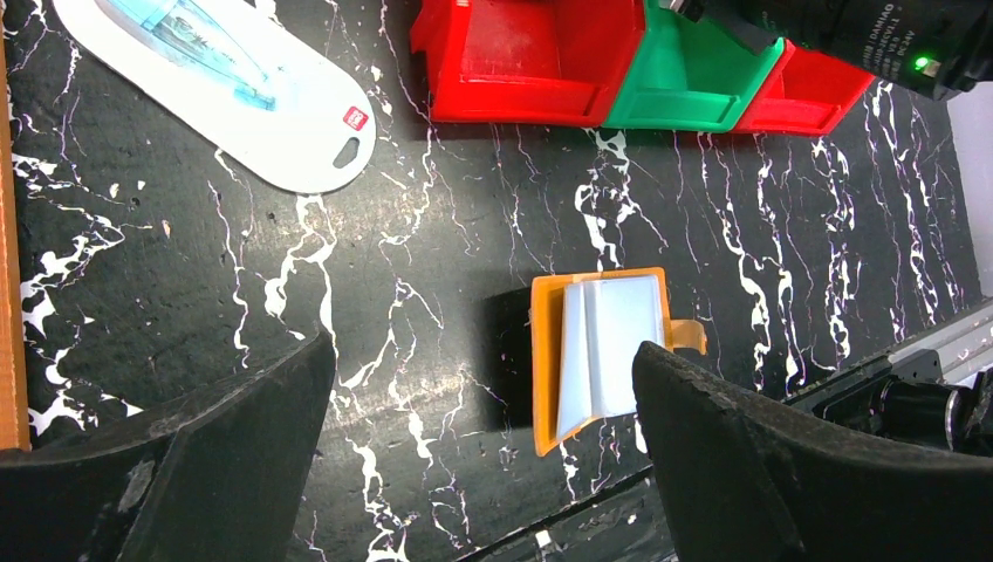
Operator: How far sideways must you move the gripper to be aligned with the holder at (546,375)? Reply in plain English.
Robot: Maybe 1.4 in right.
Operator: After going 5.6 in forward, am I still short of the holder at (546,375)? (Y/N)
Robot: N.
